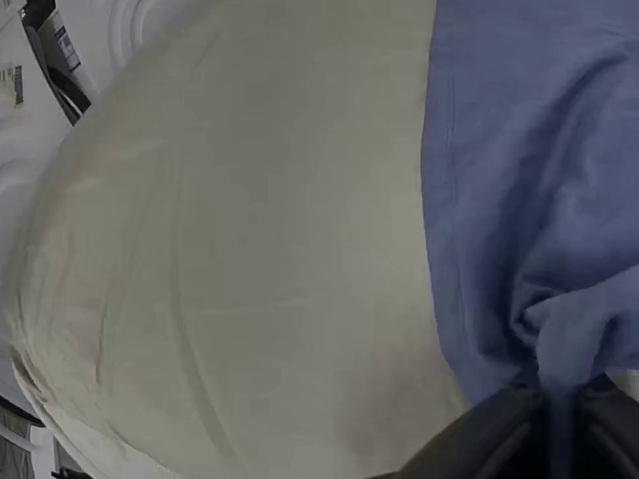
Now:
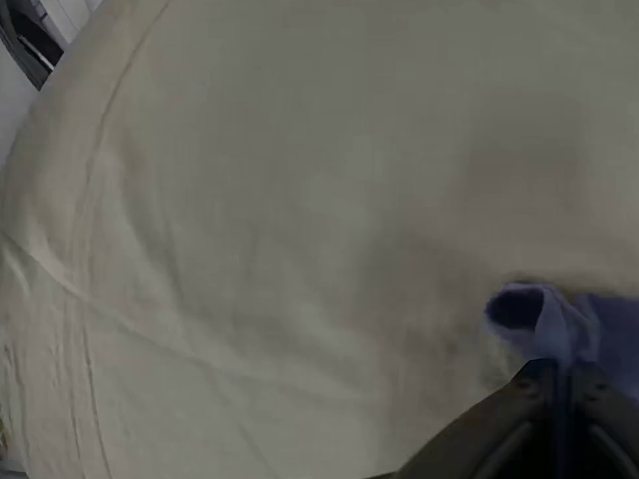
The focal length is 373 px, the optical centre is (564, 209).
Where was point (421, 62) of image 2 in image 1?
[403, 5]
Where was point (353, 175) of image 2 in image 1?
[378, 34]
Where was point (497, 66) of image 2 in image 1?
[437, 0]
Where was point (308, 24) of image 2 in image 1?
[338, 8]
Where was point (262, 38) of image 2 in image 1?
[312, 17]
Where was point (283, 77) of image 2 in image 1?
[332, 23]
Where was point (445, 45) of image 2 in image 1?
out of view
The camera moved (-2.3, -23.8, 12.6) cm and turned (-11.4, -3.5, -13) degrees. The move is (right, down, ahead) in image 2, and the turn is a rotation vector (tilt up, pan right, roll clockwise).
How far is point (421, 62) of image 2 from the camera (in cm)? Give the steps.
Match in image 1: (403, 5)
Lens distortion: too large to triangulate
Depth ~ 16.5 cm
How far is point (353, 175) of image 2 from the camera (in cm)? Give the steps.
Match in image 1: (378, 34)
Lens distortion: too large to triangulate
Depth ~ 13.8 cm
